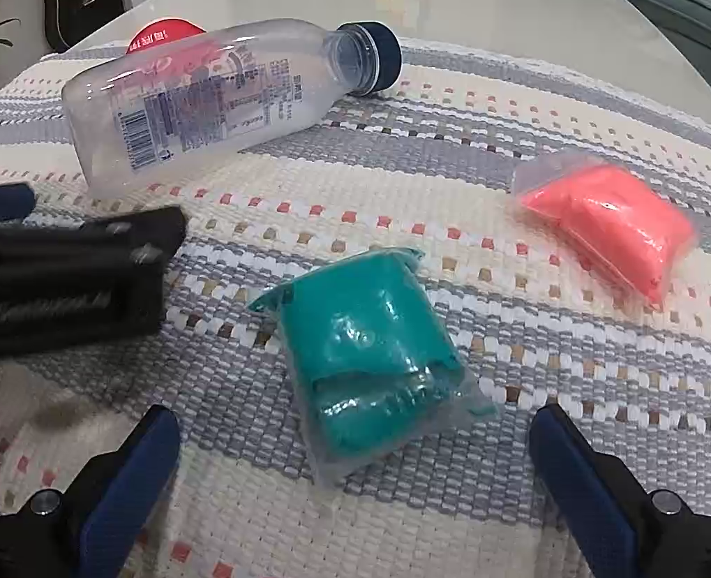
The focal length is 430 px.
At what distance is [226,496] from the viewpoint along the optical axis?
0.331ft

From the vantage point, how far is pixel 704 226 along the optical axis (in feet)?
0.53

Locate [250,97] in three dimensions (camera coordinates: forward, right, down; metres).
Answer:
(0.159, -0.043, -0.078)

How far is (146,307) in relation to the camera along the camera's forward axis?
0.296ft

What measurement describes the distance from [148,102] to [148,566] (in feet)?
0.50

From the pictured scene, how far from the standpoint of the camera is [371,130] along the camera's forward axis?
7.77 inches

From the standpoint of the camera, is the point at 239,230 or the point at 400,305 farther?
the point at 239,230

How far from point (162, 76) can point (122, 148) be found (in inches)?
1.22

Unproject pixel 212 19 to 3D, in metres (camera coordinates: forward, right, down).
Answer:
(0.332, -0.135, -0.254)

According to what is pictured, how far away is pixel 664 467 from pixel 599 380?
3.7 cm

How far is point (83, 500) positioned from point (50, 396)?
7.2 cm

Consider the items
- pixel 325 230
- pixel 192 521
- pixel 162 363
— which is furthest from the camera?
pixel 325 230

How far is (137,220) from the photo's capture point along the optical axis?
0.411ft

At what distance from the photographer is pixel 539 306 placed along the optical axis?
0.441 feet

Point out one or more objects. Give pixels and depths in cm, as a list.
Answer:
- striped woven cloth [485, 476]: 10.4 cm
- pink bag [610, 218]: 12.7 cm
- teal bag [374, 366]: 9.6 cm

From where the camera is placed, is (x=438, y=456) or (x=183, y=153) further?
(x=183, y=153)

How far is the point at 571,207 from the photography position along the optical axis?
0.445 feet

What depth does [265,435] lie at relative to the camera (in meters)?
0.11
